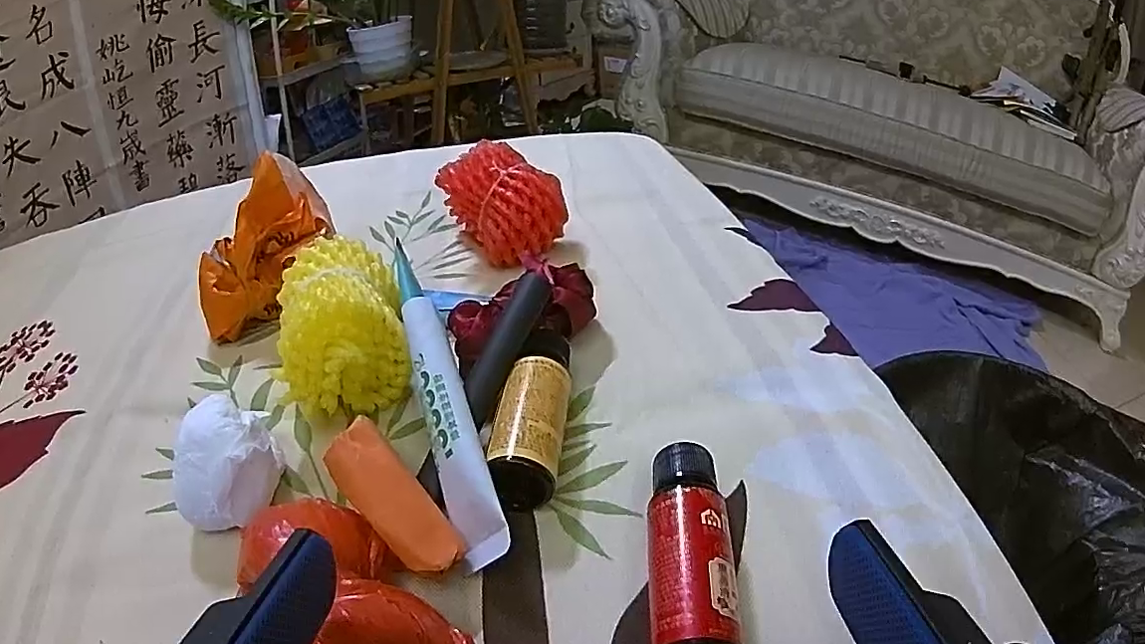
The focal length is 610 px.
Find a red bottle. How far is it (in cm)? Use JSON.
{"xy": [694, 573], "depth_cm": 14.6}
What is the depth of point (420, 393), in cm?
19.1
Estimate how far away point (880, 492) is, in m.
0.190
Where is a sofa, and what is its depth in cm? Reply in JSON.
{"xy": [901, 115], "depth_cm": 129.8}
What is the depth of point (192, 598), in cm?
15.5
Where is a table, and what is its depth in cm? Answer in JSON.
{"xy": [75, 315], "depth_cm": 28.1}
